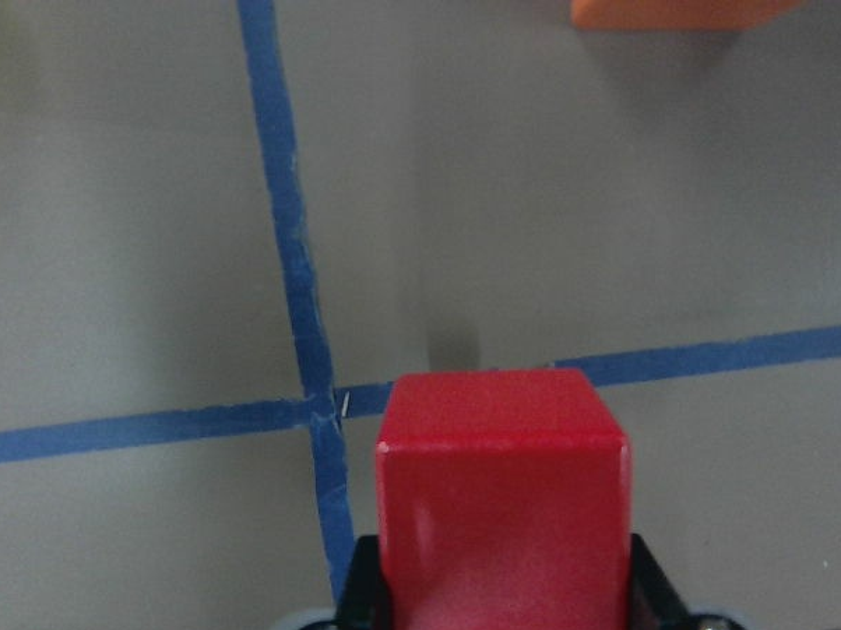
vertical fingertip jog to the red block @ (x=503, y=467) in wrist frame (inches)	1.4 up
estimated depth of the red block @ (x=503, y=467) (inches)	5.2
